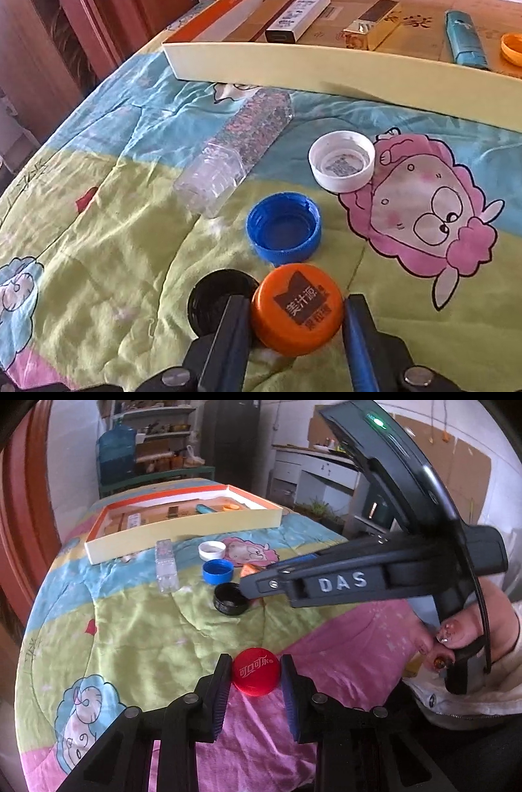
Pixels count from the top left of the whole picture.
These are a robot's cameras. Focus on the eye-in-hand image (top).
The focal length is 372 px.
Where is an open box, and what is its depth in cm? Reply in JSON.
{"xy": [393, 72], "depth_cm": 18.4}
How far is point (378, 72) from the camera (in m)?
0.189
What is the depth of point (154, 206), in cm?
18.5
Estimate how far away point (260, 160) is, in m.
0.191
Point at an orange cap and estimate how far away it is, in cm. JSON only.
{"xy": [298, 315], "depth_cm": 11.2}
